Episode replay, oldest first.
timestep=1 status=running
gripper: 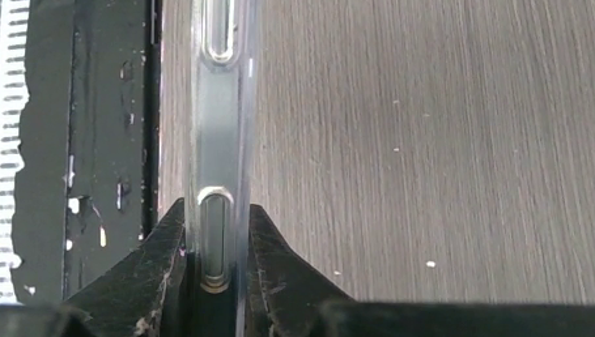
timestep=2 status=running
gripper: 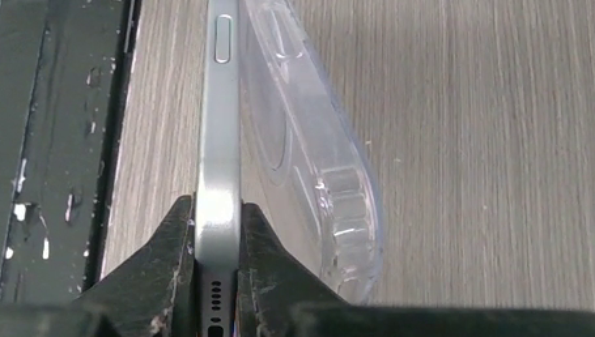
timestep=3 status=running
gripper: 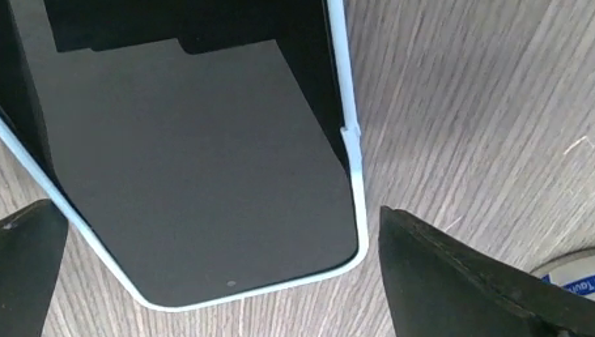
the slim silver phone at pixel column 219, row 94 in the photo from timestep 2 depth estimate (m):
0.110
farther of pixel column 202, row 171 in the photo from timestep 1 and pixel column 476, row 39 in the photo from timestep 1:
pixel column 476, row 39 in the photo from timestep 1
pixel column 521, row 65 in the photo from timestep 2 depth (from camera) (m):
0.408
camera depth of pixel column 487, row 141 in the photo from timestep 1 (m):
0.404
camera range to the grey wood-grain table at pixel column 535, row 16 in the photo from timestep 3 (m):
0.139
